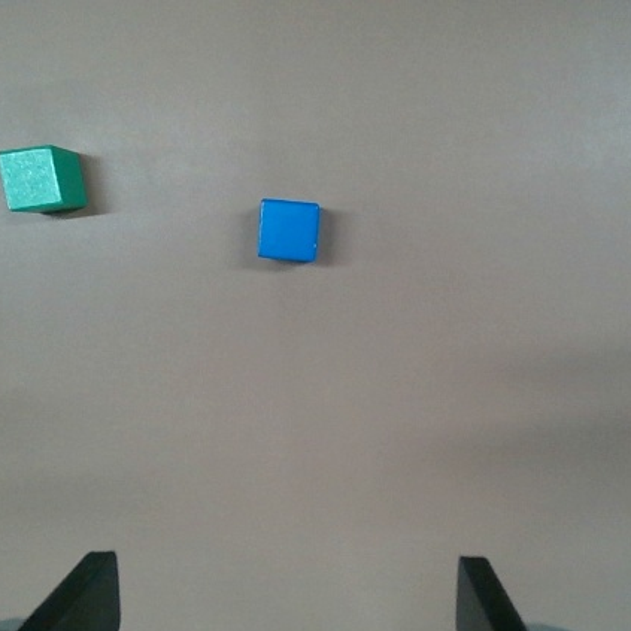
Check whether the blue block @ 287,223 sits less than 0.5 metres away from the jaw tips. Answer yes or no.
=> Yes.
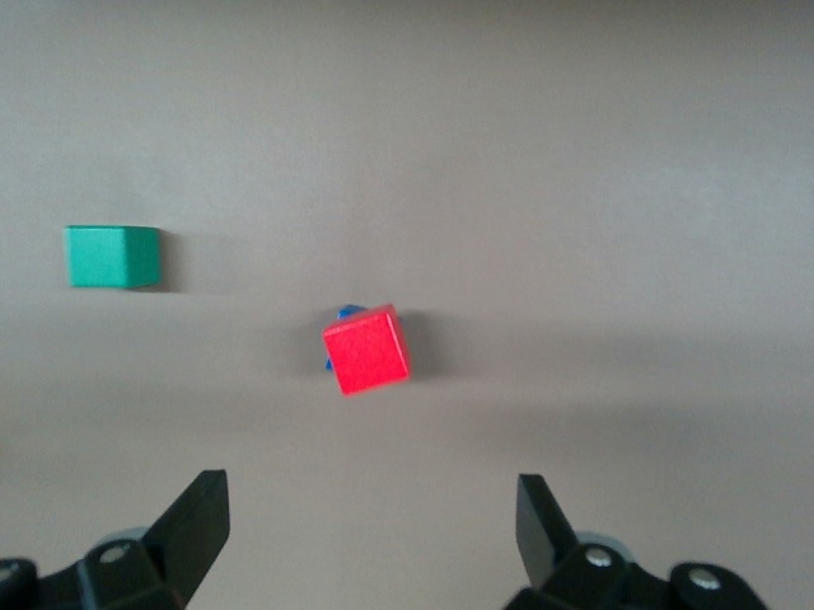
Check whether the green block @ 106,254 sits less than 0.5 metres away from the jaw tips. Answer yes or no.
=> Yes.
